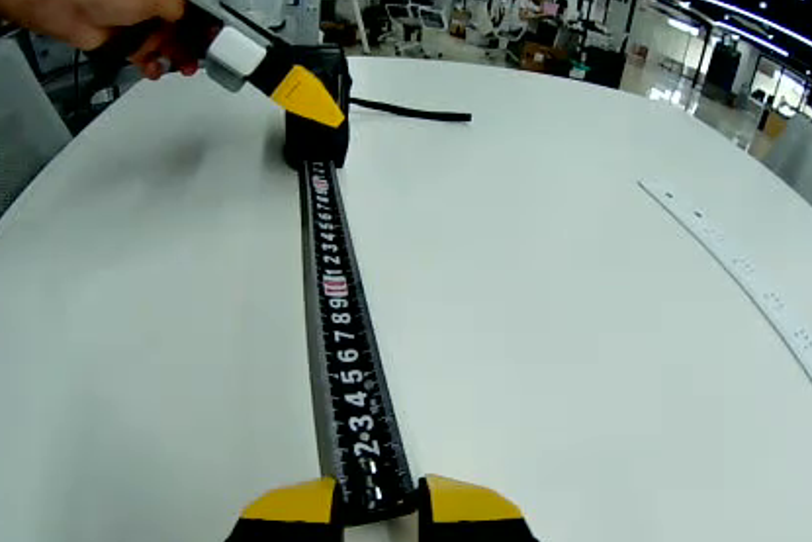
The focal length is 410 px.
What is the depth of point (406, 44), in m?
4.126
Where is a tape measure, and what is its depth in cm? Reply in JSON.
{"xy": [360, 437], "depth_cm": 12.5}
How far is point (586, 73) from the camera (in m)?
3.815
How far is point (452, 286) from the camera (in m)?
0.211
